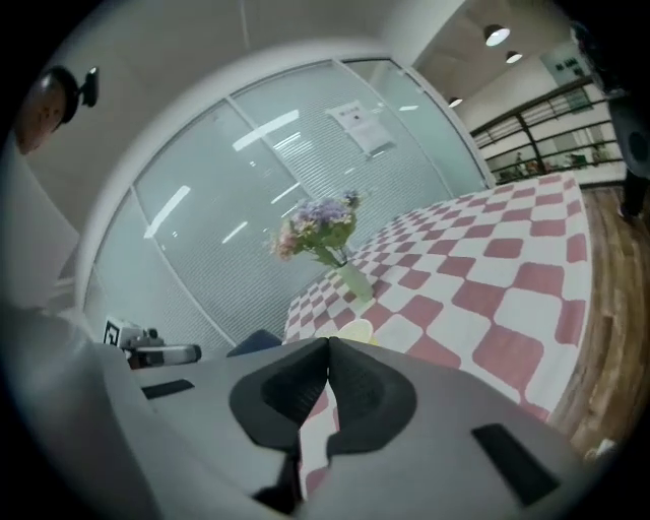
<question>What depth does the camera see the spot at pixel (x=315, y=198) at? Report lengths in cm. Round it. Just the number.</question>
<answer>101</answer>
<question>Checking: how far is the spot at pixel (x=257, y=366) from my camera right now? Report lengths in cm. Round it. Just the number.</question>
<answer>6</answer>
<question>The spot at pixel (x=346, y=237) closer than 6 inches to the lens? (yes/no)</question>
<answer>No.</answer>
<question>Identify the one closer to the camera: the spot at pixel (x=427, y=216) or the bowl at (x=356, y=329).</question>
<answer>bowl at (x=356, y=329)</answer>
